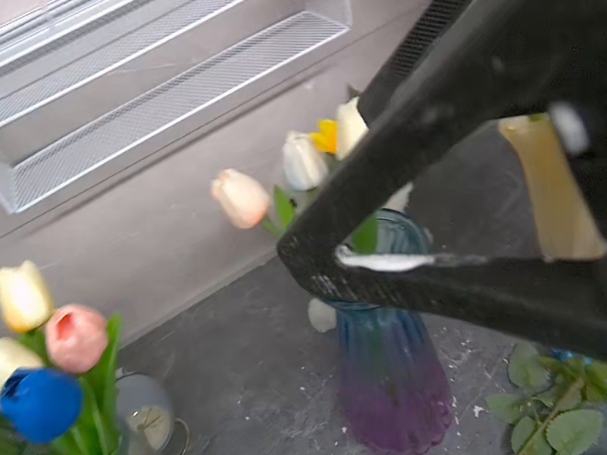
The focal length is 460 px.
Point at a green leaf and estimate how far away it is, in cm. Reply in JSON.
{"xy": [574, 428], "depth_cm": 40.4}
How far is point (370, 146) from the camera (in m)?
0.090
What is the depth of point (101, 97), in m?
0.584
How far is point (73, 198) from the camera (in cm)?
62.6
